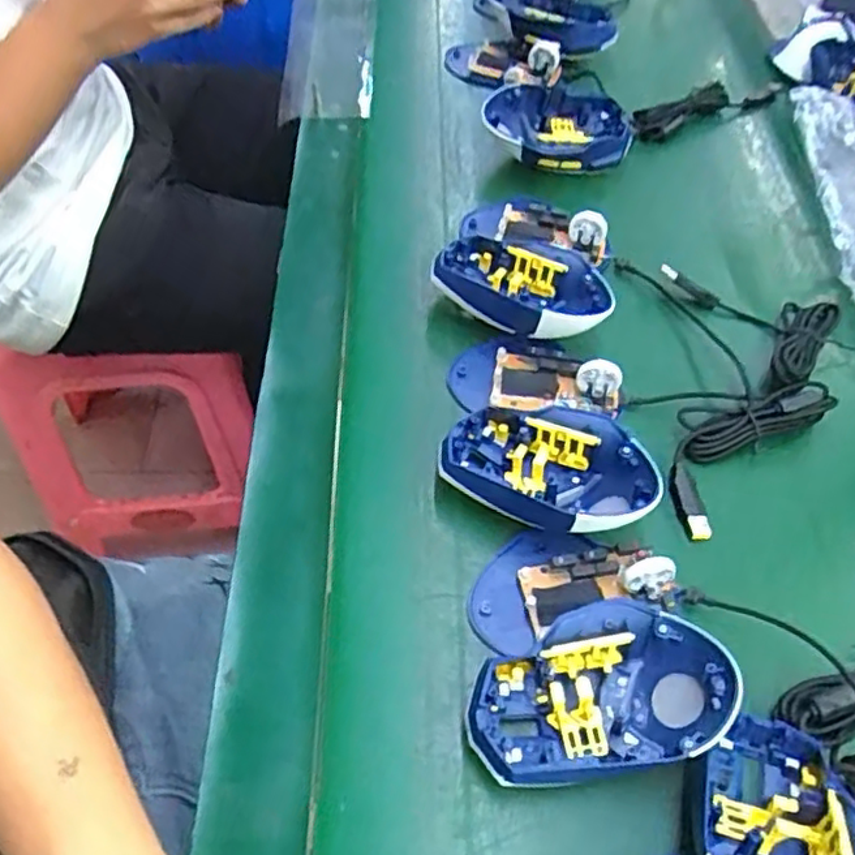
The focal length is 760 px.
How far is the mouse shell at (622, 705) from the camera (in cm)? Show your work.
Edge pixels: (465, 728), (741, 672)
Real span ≈ 13.3 cm
Apparent span = sqrt((741 - 465)^2 + (728 - 672)^2) = 282 px
Depth = focal length * real span / apparent span = 760 * 13.3 / 282 = 35.8 cm
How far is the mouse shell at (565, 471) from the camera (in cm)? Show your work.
Edge pixels: (436, 471), (659, 471)
Real span ≈ 12.7 cm
Apparent span = 659 - 436 = 223 px
Depth = focal length * real span / apparent span = 760 * 12.7 / 223 = 43.3 cm
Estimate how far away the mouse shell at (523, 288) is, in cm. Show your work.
Edge pixels: (431, 279), (614, 302)
Real span ≈ 12.5 cm
Apparent span = sqrt((614 - 431)^2 + (302 - 279)^2) = 184 px
Depth = focal length * real span / apparent span = 760 * 12.5 / 184 = 51.6 cm
